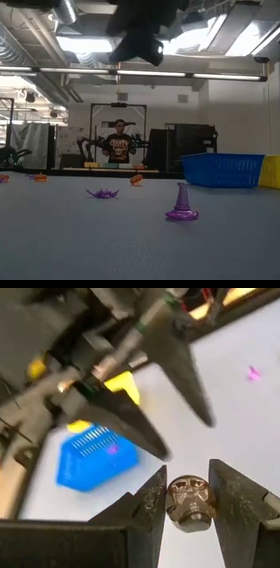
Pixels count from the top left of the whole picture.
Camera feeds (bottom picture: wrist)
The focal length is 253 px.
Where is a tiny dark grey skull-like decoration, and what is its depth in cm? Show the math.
Location: (189, 499)
Edge pixels: (186, 475), (193, 531)
Span in pixels = √((193 - 186)² + (531 - 475)²) = 56 px
Real span ≈ 1.9 cm
Distance from the camera = focal length × real span / span in pixels = 253 × 1.9 / 56 = 8.6 cm
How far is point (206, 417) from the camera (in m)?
0.17
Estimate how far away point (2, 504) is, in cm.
214.7
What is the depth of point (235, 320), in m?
0.60
